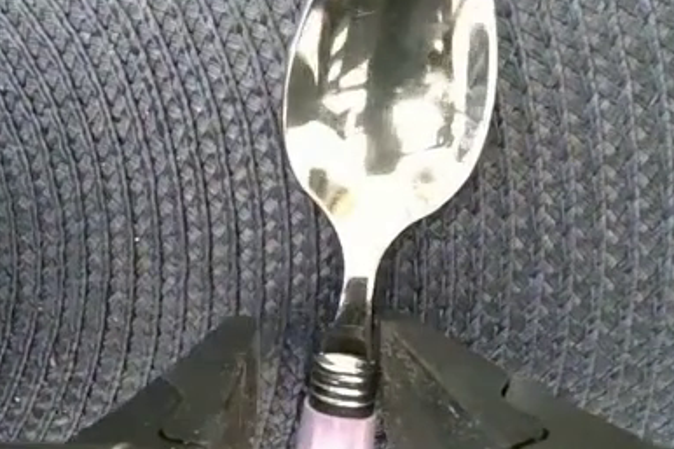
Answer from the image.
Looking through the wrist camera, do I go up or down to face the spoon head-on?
Looks like up.
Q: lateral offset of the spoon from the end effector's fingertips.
Best guess: 0.9 cm right.
